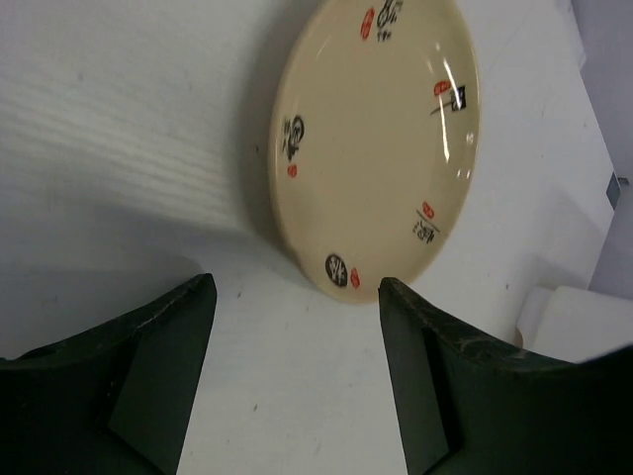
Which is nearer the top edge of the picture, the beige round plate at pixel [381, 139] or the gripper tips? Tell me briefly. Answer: The beige round plate at pixel [381, 139] is closer to the top edge than the gripper tips.
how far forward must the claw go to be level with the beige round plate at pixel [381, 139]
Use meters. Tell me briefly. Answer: 0.079 meters in the pointing direction.
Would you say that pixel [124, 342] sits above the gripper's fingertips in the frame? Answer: No.
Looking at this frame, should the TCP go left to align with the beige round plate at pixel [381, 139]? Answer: no
